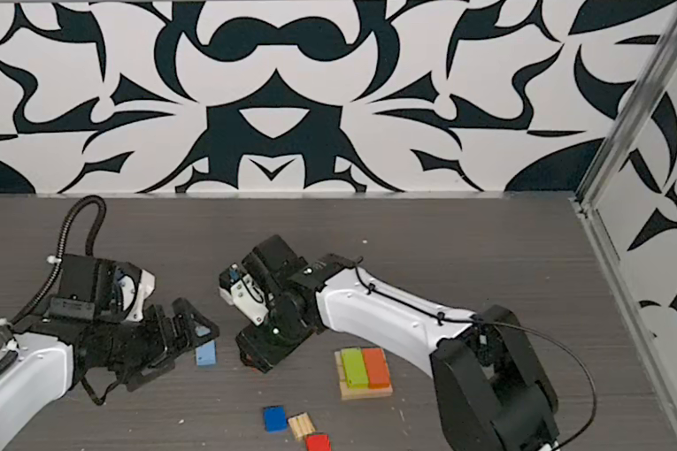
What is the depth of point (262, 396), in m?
0.978
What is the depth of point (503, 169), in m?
1.248
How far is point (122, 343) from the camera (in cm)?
78.4
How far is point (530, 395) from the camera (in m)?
0.613
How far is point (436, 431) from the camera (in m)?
0.941
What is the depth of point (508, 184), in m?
1.266
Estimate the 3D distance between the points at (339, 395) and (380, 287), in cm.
31.4
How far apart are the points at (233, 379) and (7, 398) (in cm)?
49.5
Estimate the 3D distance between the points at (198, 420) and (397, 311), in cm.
40.2
